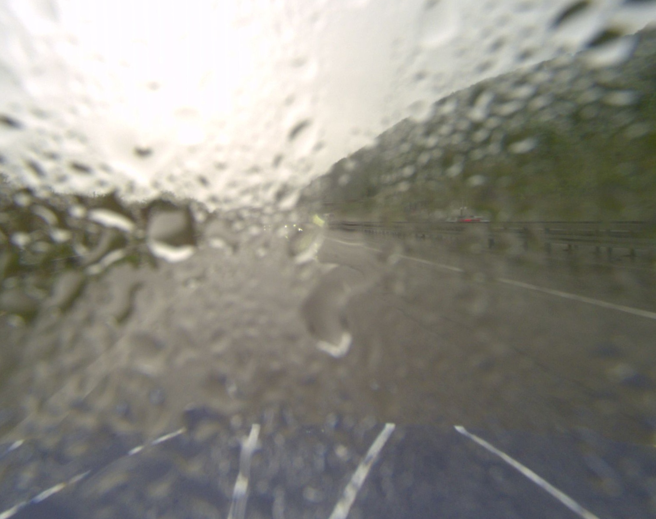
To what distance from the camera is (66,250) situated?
1653cm

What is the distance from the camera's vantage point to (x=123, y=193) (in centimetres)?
4789

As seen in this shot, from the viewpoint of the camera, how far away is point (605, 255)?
53.3ft

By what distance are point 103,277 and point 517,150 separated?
81.0 m

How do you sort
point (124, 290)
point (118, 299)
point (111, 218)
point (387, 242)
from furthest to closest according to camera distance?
1. point (111, 218)
2. point (387, 242)
3. point (124, 290)
4. point (118, 299)

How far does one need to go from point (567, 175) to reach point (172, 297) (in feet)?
209

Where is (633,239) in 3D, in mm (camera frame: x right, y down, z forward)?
(9660, -778, 15052)

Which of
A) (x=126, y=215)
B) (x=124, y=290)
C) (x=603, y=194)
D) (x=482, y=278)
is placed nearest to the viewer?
(x=124, y=290)

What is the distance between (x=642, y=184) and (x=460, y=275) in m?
43.4

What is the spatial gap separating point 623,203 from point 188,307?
1831 inches

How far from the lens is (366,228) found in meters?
42.9

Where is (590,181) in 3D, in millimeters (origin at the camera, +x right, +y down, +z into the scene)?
(28512, -9100, 50218)

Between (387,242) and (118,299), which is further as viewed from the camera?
(387,242)

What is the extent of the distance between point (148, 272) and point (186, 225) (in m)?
38.5

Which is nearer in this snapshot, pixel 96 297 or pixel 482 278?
pixel 96 297

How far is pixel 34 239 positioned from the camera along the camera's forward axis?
1546 centimetres

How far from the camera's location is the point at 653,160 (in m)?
51.4

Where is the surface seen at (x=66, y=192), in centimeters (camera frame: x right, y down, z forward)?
(-2114, -526, 2810)

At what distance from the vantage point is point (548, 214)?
2014 inches

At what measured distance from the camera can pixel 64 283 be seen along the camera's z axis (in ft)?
34.9

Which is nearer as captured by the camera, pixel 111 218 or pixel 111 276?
pixel 111 276

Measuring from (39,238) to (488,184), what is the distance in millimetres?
82844

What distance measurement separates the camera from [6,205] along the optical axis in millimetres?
17016
